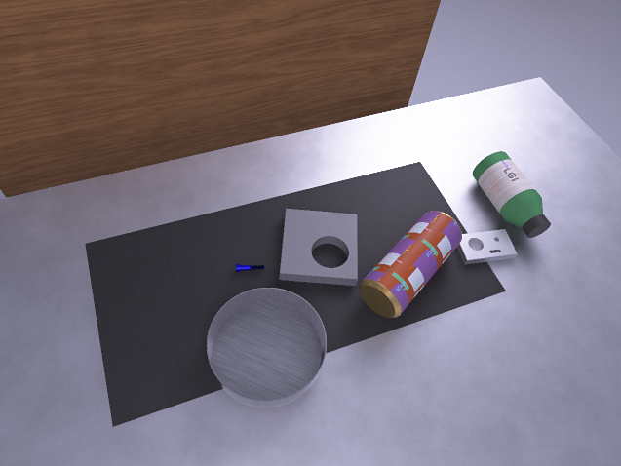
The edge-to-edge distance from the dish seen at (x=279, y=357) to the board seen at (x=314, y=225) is 27 mm.
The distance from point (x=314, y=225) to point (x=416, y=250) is 125 mm.
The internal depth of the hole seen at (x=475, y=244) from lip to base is 7 mm.
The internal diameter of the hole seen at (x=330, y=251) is 43 mm.
